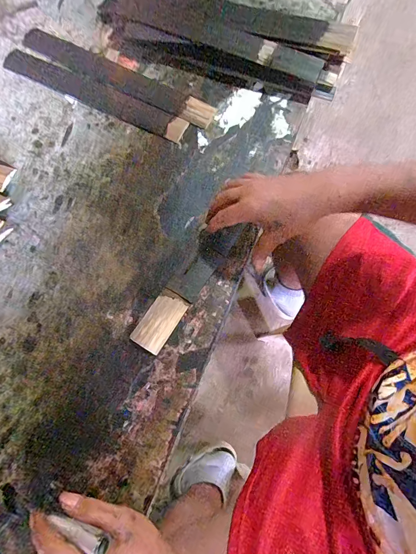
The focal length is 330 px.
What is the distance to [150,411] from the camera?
39.8cm

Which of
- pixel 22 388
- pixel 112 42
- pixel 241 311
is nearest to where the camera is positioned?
pixel 22 388

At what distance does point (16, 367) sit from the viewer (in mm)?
423

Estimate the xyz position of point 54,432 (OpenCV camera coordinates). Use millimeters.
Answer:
(-185, 188, 397)

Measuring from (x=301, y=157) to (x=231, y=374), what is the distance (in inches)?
27.58

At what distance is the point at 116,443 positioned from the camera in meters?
0.390

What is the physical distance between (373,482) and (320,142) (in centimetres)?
94.7

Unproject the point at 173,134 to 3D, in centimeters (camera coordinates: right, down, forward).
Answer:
(-5.4, -22.4, 51.5)

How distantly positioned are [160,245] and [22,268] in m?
0.197

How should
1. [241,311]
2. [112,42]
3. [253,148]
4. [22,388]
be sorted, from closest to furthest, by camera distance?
[22,388] < [253,148] < [112,42] < [241,311]

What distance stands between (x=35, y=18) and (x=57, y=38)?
0.063m

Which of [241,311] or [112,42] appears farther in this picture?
[241,311]

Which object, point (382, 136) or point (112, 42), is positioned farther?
point (382, 136)

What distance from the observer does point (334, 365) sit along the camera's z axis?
482mm

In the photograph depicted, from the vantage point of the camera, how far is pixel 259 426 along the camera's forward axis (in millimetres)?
894

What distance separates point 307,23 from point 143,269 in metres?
0.436

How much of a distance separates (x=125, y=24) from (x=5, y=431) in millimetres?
642

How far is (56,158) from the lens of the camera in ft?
1.678

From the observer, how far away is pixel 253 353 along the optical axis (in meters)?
0.949

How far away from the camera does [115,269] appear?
458mm

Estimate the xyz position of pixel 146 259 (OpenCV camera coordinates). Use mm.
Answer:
(-87, -24, 461)

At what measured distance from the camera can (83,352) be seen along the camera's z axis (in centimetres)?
42.7

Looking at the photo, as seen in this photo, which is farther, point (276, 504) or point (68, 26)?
point (68, 26)
